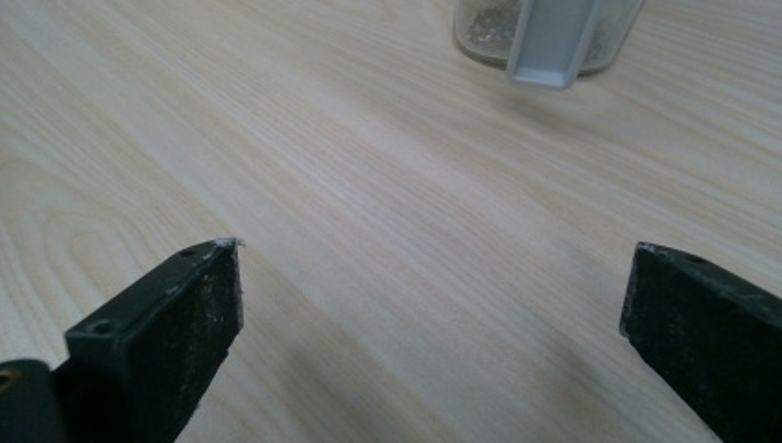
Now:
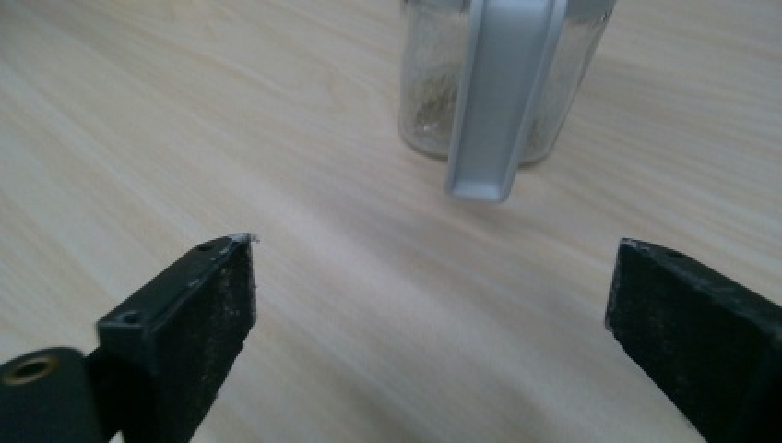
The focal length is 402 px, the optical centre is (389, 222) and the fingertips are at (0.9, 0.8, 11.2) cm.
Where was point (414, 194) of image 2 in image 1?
[467, 96]
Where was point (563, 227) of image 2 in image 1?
[625, 134]
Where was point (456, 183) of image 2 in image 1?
[518, 70]
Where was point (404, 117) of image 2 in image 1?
[459, 24]
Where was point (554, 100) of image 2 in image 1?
[620, 7]
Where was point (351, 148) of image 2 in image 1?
[403, 53]
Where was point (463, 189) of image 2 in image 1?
[526, 75]
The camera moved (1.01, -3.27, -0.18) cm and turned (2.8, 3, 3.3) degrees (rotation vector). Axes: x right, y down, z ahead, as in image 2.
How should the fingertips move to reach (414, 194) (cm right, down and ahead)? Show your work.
Same point in image 1: (467, 96)
Lens distortion: small
Corrected for the turn = (467, 96) rotated by (-2.8, -3, -3.3) degrees = (438, 115)
Shift in y = 115 - 194 = -79 px
Pixels from centre = 115 - 222 = -107 px
Depth = (focal length * move down - pixels from centre * move ahead) / shift = (402 * (-3.27) - (-107) * (-0.18)) / (-79) = (-1314.54 - 19.26) / (-79) = -1333.8 / (-79) = 16.9 cm
Right of the camera = (x - centre x) * depth / focal length = (414 - 389) * 16.9 / 402 = 1.1 cm
Down from the camera = (y - centre y) * depth / focal length = (194 - 222) * 16.9 / 402 = -1.2 cm
Offset = (right, down, depth) - fingertips = (1.1, -1.2, 16.9) - (0.9, 0.8, 11.2) = (0.2, -2.0, 5.7) cm
Is that point where the fingertips would close? no
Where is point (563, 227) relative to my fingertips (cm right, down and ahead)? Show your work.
Same point in image 1: (625, 134)
Lens distortion: small
Corrected for the turn = (625, 134) rotated by (-2.8, -3, -3.3) degrees = (591, 144)
Shift in y = 144 - 227 = -83 px
Pixels from centre = 144 - 222 = -78 px
Depth = (focal length * move down - pixels from centre * move ahead) / shift = (402 * (-3.27) - (-78) * (-0.18)) / (-83) = (-1314.54 - 14.04) / (-83) = -1328.58 / (-83) = 16.0 cm
Right of the camera = (x - centre x) * depth / focal length = (563 - 389) * 16.0 / 402 = 6.9 cm
Down from the camera = (y - centre y) * depth / focal length = (227 - 222) * 16.0 / 402 = 0.2 cm
Offset = (right, down, depth) - fingertips = (6.9, 0.2, 16.0) - (0.9, 0.8, 11.2) = (6.0, -0.6, 4.8) cm
Is that point where the fingertips would close? no
